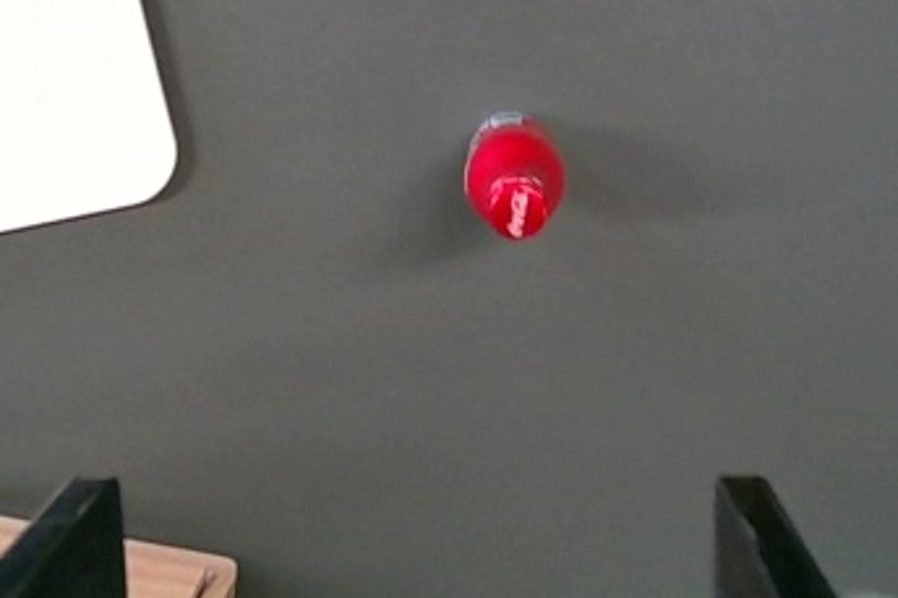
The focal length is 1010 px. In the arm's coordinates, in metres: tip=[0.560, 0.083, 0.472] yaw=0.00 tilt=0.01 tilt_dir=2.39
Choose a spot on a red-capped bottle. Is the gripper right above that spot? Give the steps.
Red-capped bottle: pixel (515, 168)
Where the gripper would land: (468, 144)
Offset right in the picture: about 0.025 m
Offset up in the picture: about 0.008 m, ignoring height (the point only appears below the landing spot because of the viewpoint)
Picture right, in the arm's axes = (cos(yaw), sin(yaw)) = (cos(0.00), sin(0.00)) = (1.000, 0.000)
Picture up, in the arm's axes = (-sin(yaw), cos(yaw)) = (0.000, 1.000)
Move = offset right * picture right + offset up * picture up = 0.025 * (1.000, 0.000) + 0.008 * (0.000, 1.000) = (0.025, 0.008) m
Goal = tip + move = (0.560, 0.083) + (0.025, 0.008) = (0.585, 0.091) m
Distance to move = sqrt(0.025^2 + 0.008^2) = 0.026 m
Lined up (within 0.02 m)? 0.026 >= 0.02, so no
